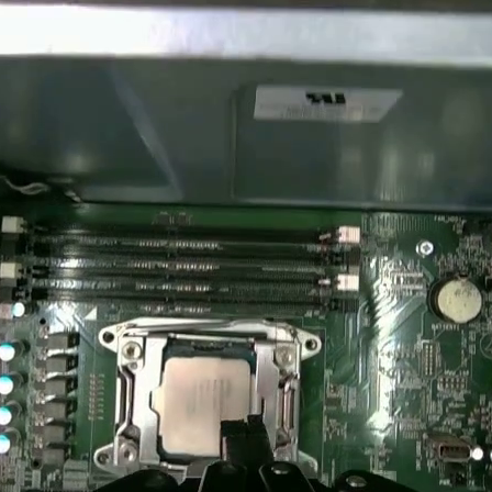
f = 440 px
Prompt: How about the coin battery, does it exceed 1 centimetre across?
Response: yes

Prompt: How far would I have to move to get from the shiny cpu cover at (204, 401) to the coin battery at (455, 297) in a straight line? Answer in cm. A rough figure will do. Spell it out.
Response: twelve centimetres

Prompt: Need depth of the coin battery from the camera. Answer in cm. A rough figure will do. Spell it out.
Response: twenty centimetres

